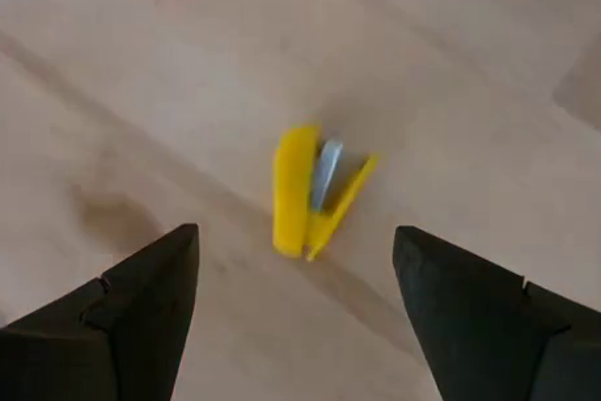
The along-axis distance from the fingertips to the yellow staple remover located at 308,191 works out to 1 inch.
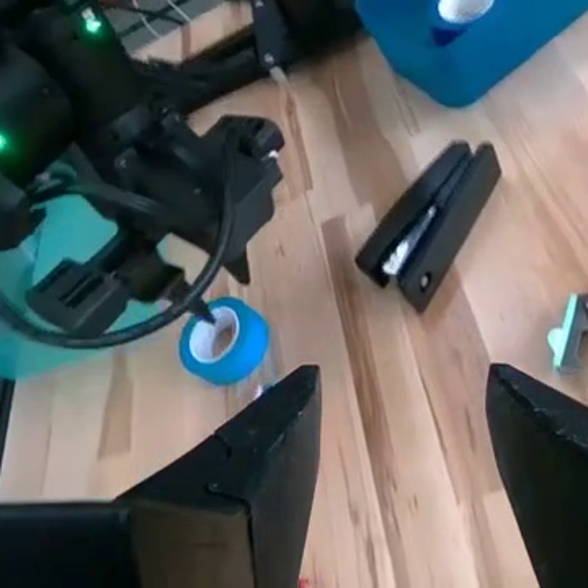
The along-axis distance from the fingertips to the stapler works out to 10 inches.
